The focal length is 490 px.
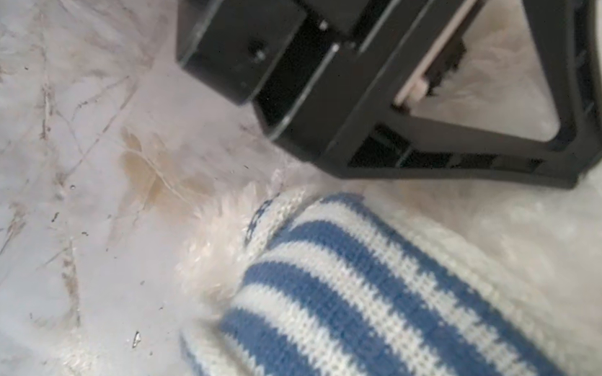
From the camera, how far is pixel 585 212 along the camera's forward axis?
128 mm

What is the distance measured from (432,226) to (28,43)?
257 mm

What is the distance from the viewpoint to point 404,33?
0.081m

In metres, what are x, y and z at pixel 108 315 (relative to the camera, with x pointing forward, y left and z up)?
(0.201, 0.079, -0.050)

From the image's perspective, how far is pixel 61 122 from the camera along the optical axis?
0.811 ft

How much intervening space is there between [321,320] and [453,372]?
27 millimetres

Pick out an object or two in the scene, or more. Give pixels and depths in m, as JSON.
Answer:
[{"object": "striped shirt", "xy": [449, 374], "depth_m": 0.090}]

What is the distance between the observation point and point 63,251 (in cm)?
21.5

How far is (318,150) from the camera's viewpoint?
3.44 inches

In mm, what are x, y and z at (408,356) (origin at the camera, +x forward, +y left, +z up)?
(92, -21, -30)

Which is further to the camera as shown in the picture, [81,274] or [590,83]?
[81,274]

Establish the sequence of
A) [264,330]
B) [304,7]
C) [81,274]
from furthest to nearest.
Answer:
[81,274], [264,330], [304,7]

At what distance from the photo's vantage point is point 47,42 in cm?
27.3

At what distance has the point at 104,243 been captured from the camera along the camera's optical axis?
0.216 meters

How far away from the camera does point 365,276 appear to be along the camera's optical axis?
0.335 feet

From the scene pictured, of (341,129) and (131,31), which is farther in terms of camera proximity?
(131,31)

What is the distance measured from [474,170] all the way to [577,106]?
0.096 ft

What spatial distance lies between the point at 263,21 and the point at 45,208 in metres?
0.188
